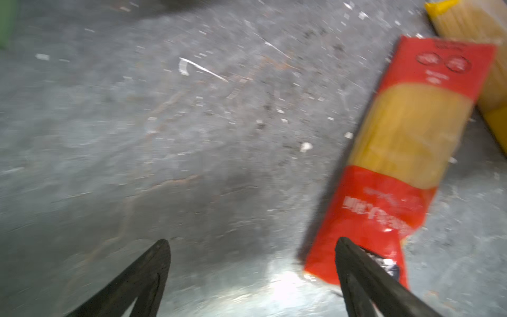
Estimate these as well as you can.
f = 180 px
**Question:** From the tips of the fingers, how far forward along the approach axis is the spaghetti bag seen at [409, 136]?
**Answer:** 10.5 cm from the fingertips.

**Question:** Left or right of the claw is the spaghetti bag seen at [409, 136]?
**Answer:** I'd say right.

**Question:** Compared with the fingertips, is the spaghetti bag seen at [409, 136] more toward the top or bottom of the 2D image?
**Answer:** The spaghetti bag seen at [409, 136] is nearer the top of the 2D image than the fingertips.

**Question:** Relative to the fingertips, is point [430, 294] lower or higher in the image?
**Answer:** Point [430, 294] is lower in the image.

